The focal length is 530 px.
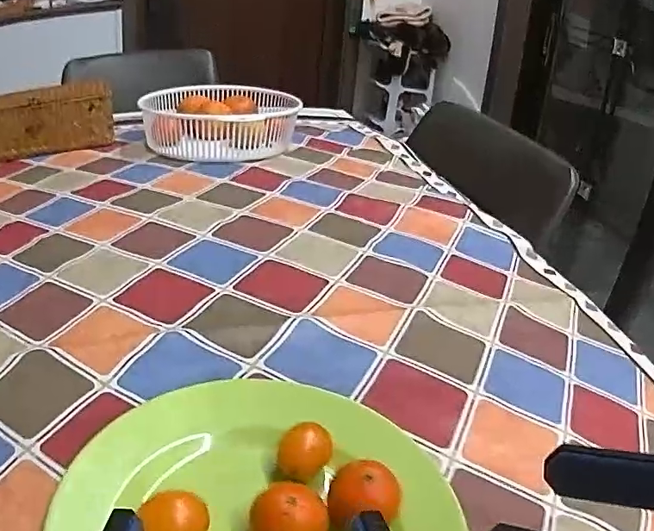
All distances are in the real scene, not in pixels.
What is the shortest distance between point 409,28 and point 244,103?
1.38m

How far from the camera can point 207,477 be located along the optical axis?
27.2 cm

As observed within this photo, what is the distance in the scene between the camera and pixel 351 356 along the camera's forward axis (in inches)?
15.60

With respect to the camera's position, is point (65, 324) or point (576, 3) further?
point (576, 3)

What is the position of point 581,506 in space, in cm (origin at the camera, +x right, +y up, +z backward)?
(17.4, -14.5, -29.5)

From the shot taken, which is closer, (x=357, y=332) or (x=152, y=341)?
(x=152, y=341)

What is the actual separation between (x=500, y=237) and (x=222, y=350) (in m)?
0.41

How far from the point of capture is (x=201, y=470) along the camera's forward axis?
0.28 meters

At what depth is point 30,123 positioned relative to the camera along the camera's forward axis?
74.1 centimetres

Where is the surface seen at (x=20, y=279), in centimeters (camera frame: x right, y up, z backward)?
(-28.4, -0.2, -43.9)

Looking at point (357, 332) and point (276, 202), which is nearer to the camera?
point (357, 332)

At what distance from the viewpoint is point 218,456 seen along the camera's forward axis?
0.935 feet

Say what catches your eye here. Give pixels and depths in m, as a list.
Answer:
- wicker box (37,120): 0.744 m
- white basket (220,122): 0.726 m

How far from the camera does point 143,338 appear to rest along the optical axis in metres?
0.38

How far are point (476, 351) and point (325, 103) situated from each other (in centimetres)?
215.1

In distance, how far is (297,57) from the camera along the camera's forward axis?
2322 mm

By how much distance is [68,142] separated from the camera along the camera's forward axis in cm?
78.0

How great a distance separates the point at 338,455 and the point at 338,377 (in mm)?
84
